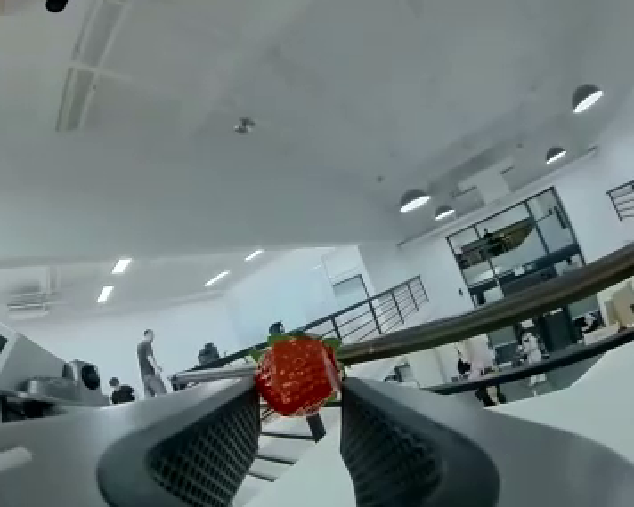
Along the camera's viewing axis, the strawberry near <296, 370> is 9 centimetres out.
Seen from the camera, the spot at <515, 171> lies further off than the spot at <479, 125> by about 105 centimetres.
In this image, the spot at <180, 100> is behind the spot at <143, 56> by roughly 61 centimetres.
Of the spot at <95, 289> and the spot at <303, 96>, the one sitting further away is the spot at <95, 289>.
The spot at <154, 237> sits 245 centimetres from the camera.
